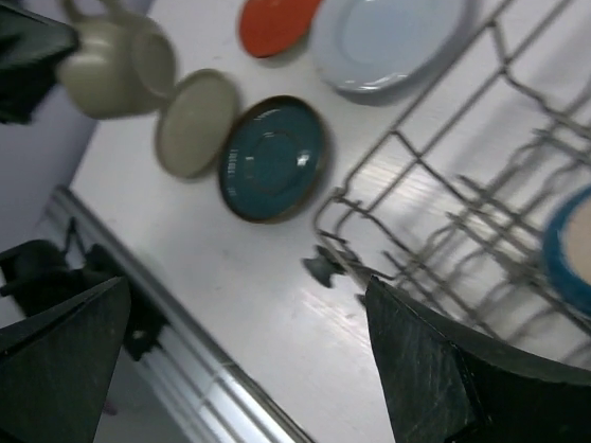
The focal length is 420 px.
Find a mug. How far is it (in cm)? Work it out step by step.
Location: (121, 71)
Opposite edges: (77, 51), (173, 51)
Span in the image = 173 - 77 = 96 px
Actual span ≈ 5.6 cm
Depth = focal length · actual span / span in the image = 420 · 5.6 / 96 = 24.5 cm
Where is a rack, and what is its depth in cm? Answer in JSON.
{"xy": [439, 212], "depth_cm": 33.7}
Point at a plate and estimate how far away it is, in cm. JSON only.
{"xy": [375, 32], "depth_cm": 40.6}
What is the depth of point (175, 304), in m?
0.503
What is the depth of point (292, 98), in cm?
43.4
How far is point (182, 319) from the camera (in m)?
0.487
